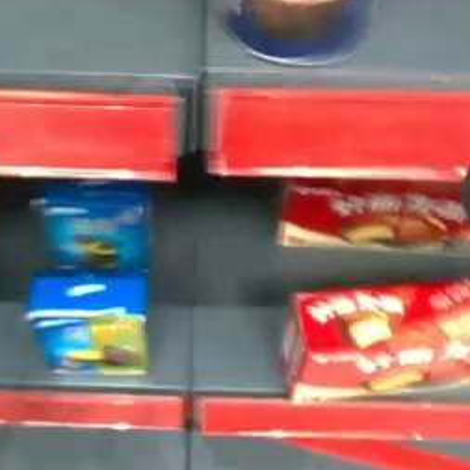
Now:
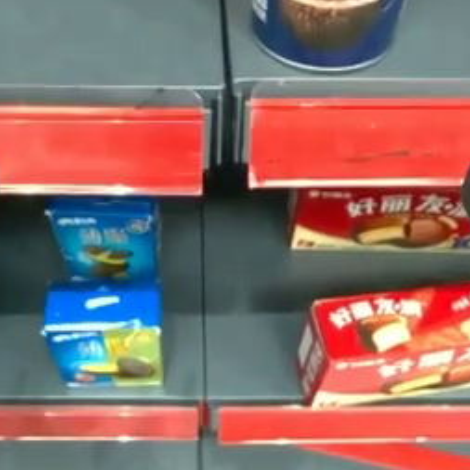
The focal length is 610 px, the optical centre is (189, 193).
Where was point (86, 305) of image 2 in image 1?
[72, 292]
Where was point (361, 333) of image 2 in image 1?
[341, 328]
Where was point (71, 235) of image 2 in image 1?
[60, 224]
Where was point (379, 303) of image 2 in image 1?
[361, 300]
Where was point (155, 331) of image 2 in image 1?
[139, 320]
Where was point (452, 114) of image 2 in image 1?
[416, 109]
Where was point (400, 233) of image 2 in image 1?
[389, 232]
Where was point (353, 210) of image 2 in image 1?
[343, 209]
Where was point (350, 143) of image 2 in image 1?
[317, 135]
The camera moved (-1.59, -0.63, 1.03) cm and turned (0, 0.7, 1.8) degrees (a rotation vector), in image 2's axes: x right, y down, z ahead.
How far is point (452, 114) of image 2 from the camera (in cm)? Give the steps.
In image 1: (416, 109)
Lens distortion: small
Corrected for the turn = (416, 109) rotated by (0, -0.7, -1.8) degrees = (405, 102)
Parallax in x = 405 − 452 = -47 px
Pixels from centre = 405 − 189 = 216 px
Depth = (focal length × move right − pixels from centre × move ahead) / parallax = (610 × (-1.59) − 216 × 1.03) / (-47) = (-969.9 − 222.48) / (-47) = -1192.38 / (-47) = 25.4 cm
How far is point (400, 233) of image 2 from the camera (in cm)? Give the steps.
In image 1: (389, 232)
Lens distortion: small
Corrected for the turn = (389, 232) rotated by (0, -0.7, -1.8) degrees = (382, 226)
Parallax in x = 382 − 400 = -18 px
Pixels from centre = 382 − 189 = 193 px
Depth = (focal length × move right − pixels from centre × move ahead) / parallax = (610 × (-1.59) − 193 × 1.03) / (-18) = (-969.9 − 198.79) / (-18) = -1168.69 / (-18) = 64.9 cm
